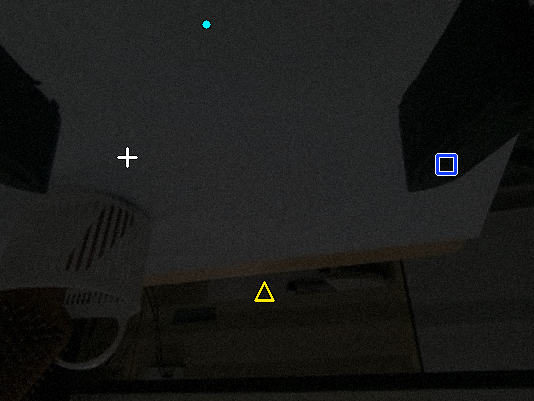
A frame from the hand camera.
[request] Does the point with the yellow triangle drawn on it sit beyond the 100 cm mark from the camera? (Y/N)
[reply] Y.
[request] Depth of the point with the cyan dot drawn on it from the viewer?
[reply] 19.5 cm.
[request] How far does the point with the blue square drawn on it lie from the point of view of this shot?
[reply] 7.5 cm.
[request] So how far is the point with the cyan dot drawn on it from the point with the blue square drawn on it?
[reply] 16.5 cm.
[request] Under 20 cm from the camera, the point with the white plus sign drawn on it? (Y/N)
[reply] N.
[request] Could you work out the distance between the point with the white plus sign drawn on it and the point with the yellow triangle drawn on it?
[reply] 198.0 cm.
